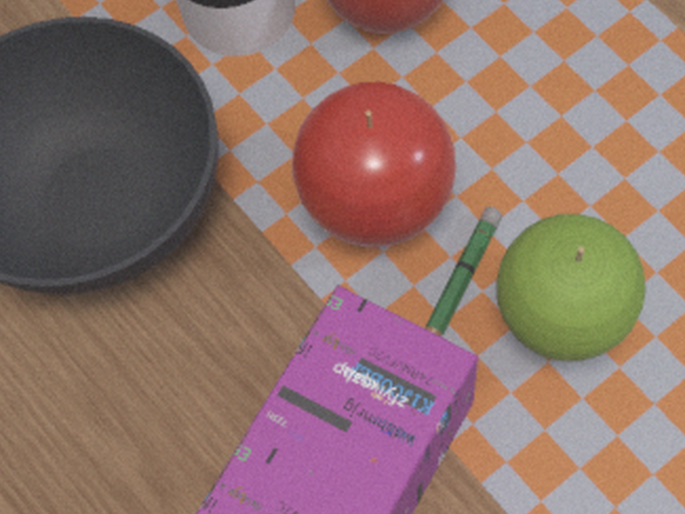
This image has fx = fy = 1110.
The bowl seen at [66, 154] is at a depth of 0.571 m.
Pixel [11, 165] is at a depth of 0.563 m.
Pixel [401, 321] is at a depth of 0.452 m.
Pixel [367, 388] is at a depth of 0.441 m.
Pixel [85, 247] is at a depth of 0.549 m.
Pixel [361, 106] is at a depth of 0.494 m.
